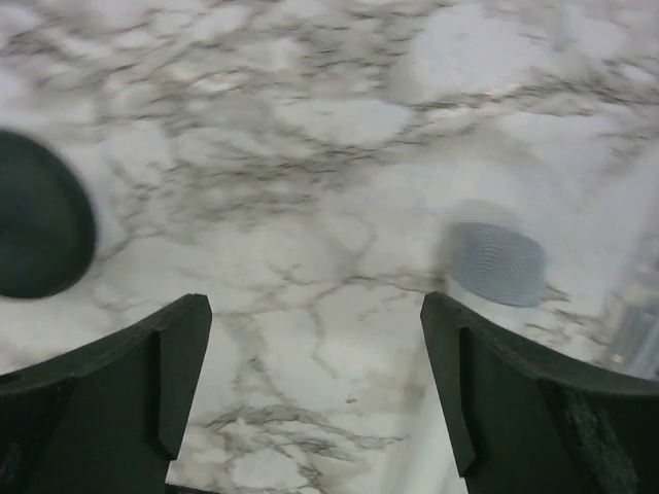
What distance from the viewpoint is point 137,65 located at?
0.741 ft

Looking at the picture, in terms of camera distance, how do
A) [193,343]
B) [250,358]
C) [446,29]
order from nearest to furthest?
1. [193,343]
2. [446,29]
3. [250,358]

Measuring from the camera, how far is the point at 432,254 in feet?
0.800

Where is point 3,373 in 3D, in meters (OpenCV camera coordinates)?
(-0.247, 0.093, 0.300)

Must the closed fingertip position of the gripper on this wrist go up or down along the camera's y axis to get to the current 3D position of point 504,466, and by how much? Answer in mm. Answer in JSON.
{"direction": "down", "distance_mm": 25}

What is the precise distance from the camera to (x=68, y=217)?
247 mm

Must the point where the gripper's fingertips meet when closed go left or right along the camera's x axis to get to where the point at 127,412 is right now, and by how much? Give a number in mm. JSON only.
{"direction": "left", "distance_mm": 39}

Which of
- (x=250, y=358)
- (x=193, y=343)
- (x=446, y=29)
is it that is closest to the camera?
(x=193, y=343)

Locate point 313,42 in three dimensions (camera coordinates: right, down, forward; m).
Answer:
(-0.010, -0.110, 0.214)

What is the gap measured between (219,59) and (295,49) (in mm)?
42

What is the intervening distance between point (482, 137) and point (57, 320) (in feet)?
0.999

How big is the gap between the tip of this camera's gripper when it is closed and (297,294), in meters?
0.112

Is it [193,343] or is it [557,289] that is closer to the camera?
[193,343]

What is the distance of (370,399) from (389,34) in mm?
227

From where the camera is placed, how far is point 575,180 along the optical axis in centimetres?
22.4

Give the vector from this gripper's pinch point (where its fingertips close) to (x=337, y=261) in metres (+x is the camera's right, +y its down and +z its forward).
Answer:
(0.009, -0.012, 0.101)

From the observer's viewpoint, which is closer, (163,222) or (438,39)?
(438,39)

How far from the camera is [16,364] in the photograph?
29.7 centimetres

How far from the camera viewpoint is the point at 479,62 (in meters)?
0.210

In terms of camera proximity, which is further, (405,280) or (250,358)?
(250,358)

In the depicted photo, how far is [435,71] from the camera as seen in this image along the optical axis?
0.700 ft

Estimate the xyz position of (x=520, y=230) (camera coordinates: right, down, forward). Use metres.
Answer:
(0.110, -0.011, 0.235)

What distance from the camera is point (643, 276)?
0.775 ft

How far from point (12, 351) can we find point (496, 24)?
1.252 feet

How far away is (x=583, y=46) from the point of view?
20.4 centimetres

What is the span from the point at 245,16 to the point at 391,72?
83mm

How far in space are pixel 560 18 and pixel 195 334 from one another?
226 millimetres
